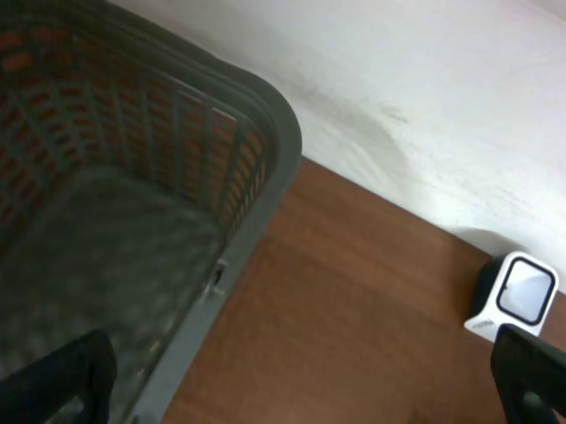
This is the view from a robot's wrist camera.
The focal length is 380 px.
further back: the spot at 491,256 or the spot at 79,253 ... The spot at 491,256.
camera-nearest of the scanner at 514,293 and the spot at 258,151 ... The spot at 258,151.
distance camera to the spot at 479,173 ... 50.1 centimeters.
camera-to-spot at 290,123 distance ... 31.5 centimeters.
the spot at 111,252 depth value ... 50.0 centimeters.
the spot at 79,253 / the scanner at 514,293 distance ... 59.0 centimeters.
